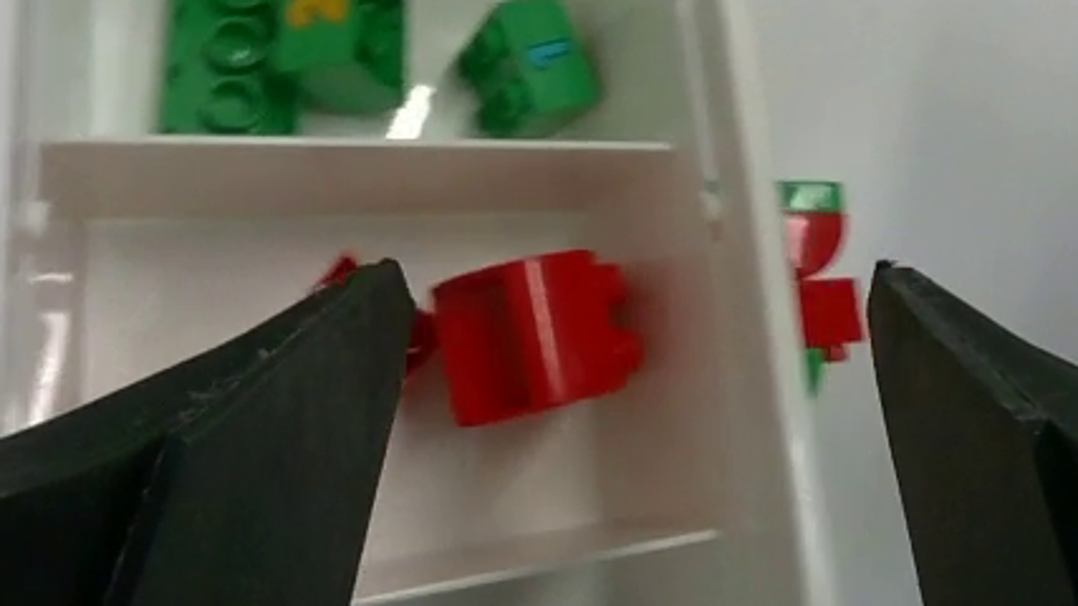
Operator: To swap the green lego at (x=342, y=39) and the red lego at (x=531, y=342), which way should someone at the camera slide the red lego at (x=531, y=342), left or right?
Robot: left
Operator: If the red lego at (x=531, y=342) is dragged toward the green lego at (x=342, y=39), which side of the red lego at (x=531, y=342) trails, left or right?
Robot: right
Operator: Which is safer from a crop that removes the top part of the photo, the red lego at (x=531, y=342) or the green brick at (x=223, y=89)?
Robot: the red lego
Operator: Suppose the image is mirrored top-to-bottom; is the green brick at (x=223, y=89) then positioned higher in it than the red lego at (x=531, y=342)?
Robot: no
